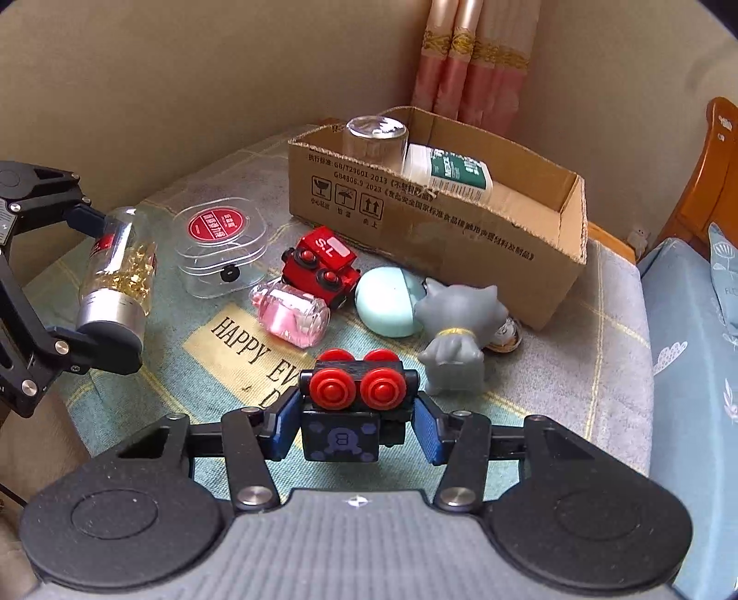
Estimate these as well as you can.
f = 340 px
Operator: Please report the distance between the lens and pixel (364,165). Report lengths in centimeters.
Robot: 23.6 centimetres, roughly.
Operator: Which of these is closer to the viewer: pixel (157,379) or pixel (414,119)?
Robot: Looks like pixel (157,379).
Operator: I'd like to know the distance between pixel (364,165) and pixel (580,310). Report lengths in centimeters.
Robot: Straight line: 23.7 centimetres.
Operator: From the camera, how far is pixel (627,384), in centimeters?
Robot: It's 22.6 centimetres away.
Operator: Is pixel (580,310) more than 64 centimetres from where the picture was taken? True or false?
Robot: False
Operator: What's the depth to pixel (317,198), in centimeters?
Robot: 28.1 centimetres from the camera.
Operator: At what distance from the camera does pixel (319,214) appear, in centimeters?
Robot: Maybe 29.3 centimetres.
Operator: what's the real distance pixel (414,119) to pixel (317,198)
Report lengths in centimeters.
Robot: Close to 23.8 centimetres.
